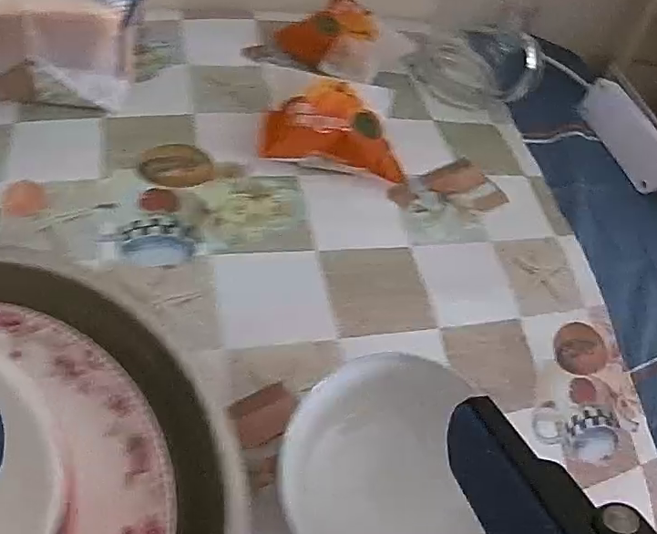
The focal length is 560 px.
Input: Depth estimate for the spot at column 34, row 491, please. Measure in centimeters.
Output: Around 13.1cm.
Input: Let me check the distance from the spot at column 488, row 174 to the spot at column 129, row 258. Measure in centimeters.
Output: About 28.4cm apart.
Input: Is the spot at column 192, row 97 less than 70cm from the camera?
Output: Yes
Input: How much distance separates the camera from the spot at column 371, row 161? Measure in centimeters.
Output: Close to 37.8cm.
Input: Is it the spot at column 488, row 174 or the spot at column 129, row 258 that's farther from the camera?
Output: The spot at column 488, row 174 is the more distant one.
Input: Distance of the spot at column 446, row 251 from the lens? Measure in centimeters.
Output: It's 38.1cm away.
